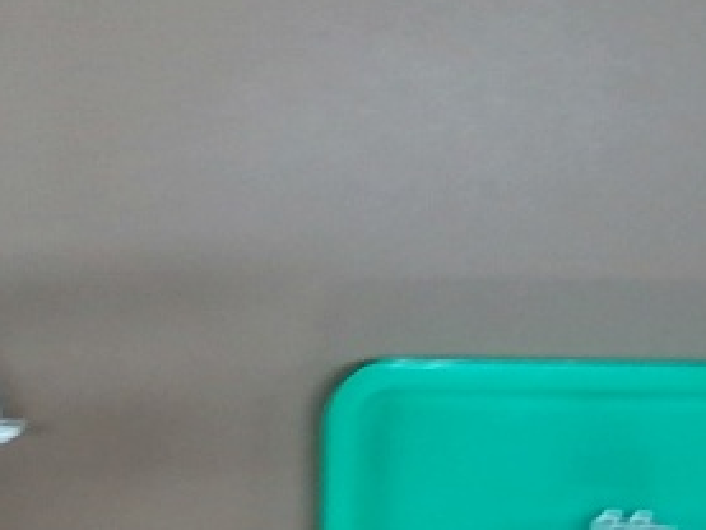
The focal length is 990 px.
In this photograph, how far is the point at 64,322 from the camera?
53.9 centimetres

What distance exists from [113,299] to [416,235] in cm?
17.1

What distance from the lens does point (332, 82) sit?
53.8 cm

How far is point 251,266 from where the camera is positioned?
0.544m

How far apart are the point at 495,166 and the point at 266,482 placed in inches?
8.53

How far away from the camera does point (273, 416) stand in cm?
55.2

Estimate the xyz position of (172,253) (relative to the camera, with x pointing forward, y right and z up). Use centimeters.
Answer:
(54.0, -10.1, 0.6)

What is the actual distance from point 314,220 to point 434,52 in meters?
0.112

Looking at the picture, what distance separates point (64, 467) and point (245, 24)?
0.267 metres

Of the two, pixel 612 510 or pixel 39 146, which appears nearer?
pixel 39 146

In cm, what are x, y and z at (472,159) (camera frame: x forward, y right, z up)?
(54.8, 6.4, 5.8)

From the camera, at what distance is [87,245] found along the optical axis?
536 millimetres

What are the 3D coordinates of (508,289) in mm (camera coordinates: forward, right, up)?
(555, 84, -13)

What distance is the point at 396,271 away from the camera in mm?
550

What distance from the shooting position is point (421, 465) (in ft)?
1.837

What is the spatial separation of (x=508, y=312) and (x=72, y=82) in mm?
271

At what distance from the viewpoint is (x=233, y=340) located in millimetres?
546

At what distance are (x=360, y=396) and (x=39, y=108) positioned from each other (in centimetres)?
23.5

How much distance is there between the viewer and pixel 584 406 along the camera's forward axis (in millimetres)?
563
